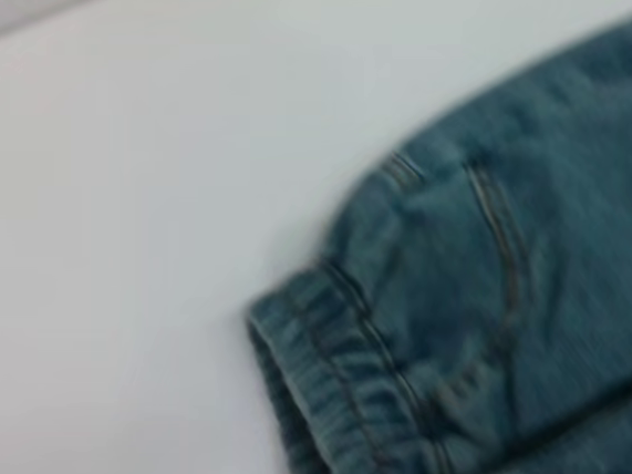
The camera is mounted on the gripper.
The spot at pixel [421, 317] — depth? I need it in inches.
Roughly 10.2 inches.
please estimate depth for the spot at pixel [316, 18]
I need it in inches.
Maybe 13.9 inches.
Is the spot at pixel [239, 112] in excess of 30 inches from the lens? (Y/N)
N
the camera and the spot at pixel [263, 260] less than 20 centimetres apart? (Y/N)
N
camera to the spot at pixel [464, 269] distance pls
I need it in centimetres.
Roughly 26.8 centimetres.
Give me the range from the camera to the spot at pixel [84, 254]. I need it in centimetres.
The depth is 31.2 centimetres.
